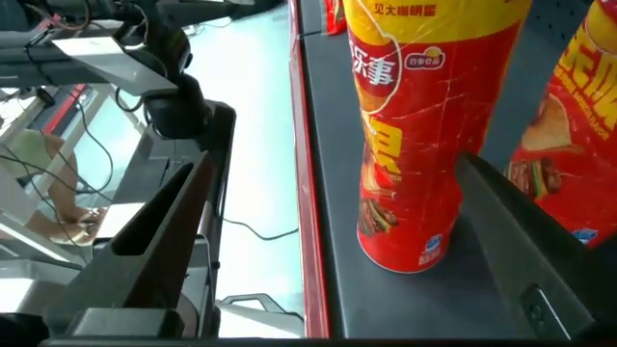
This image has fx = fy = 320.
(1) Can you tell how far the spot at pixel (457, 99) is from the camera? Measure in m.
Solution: 0.11 m
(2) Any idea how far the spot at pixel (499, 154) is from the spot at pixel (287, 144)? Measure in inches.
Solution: 56 in
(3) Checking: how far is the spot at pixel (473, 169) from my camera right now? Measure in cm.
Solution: 11 cm
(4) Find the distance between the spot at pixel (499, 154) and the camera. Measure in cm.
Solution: 27 cm
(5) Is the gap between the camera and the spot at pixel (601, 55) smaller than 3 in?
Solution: no
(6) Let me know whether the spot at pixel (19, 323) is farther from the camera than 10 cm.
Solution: yes
